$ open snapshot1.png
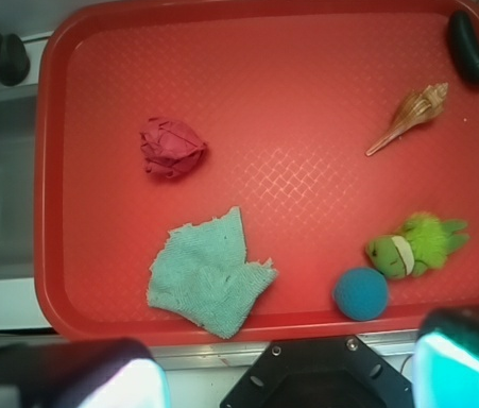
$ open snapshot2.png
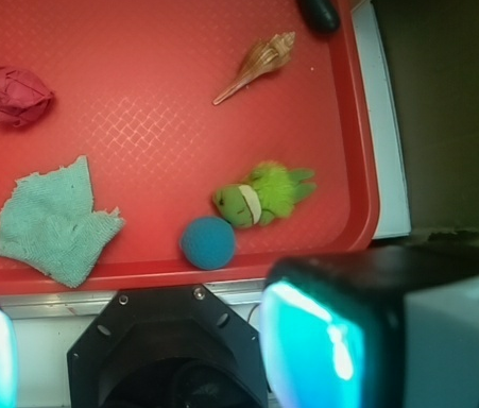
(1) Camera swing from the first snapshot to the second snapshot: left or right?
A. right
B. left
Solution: A
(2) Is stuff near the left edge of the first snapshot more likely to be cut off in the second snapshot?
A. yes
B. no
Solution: A
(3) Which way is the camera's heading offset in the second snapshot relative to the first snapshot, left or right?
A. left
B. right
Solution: B
